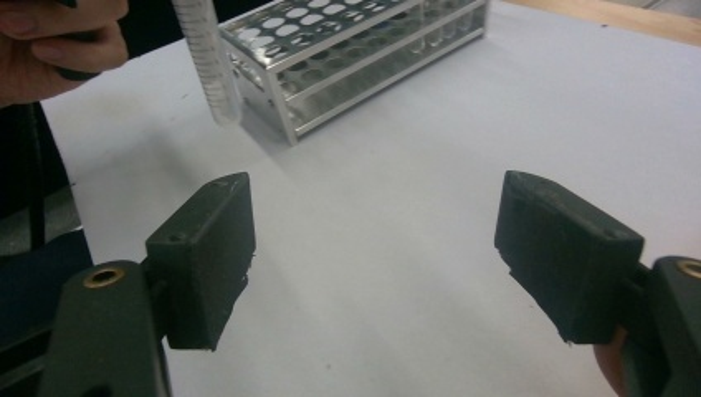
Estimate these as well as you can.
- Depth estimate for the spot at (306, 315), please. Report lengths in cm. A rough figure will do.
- Roughly 20 centimeters
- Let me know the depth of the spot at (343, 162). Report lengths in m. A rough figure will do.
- Roughly 0.28 meters
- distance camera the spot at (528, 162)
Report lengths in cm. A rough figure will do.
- Roughly 26 centimeters
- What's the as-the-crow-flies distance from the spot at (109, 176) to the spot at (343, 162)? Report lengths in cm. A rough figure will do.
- Roughly 21 centimeters
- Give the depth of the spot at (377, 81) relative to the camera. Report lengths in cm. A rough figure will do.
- Roughly 32 centimeters
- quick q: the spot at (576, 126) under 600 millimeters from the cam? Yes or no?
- Yes
